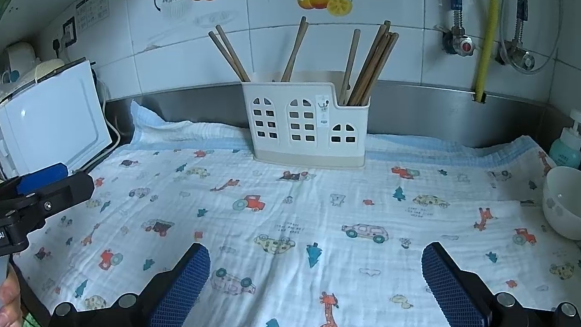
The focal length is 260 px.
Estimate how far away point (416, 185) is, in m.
0.375
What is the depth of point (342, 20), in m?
0.421
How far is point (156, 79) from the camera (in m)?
0.533
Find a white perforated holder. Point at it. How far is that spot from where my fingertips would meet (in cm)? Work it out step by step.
Where the fingertips would meet: pixel (315, 244), depth ~ 12.9 cm
White perforated holder: pixel (299, 126), depth ~ 39.5 cm
Forward = object depth - fingertip depth = 39.5 - 12.9 = 26.6 cm
Right of the fingertips ~ -2.3 cm
Down from the fingertips ~ -10.4 cm
Straight-line distance = sqrt(forward**2 + right**2 + down**2) = sqrt(26.6**2 + (-2.3)**2 + (-10.4)**2) = 28.7 cm
